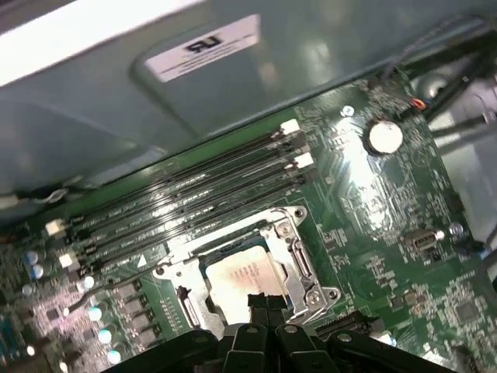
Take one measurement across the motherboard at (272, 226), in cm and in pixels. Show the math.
Physical size ≈ 29.2 cm
Opposite edges: (15, 226), (467, 226)
Apparent size = 467 - 15 = 452 px
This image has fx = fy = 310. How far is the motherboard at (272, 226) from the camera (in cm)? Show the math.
Depth = focal length · physical size / apparent size = 310 · 29.2 / 452 = 20.0 cm
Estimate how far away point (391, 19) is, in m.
0.12
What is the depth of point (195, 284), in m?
0.19
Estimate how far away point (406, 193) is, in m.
0.20
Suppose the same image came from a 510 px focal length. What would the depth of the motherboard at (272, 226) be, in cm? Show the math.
Depth = focal length · physical size / apparent size = 510 · 29.2 / 452 = 32.9 cm
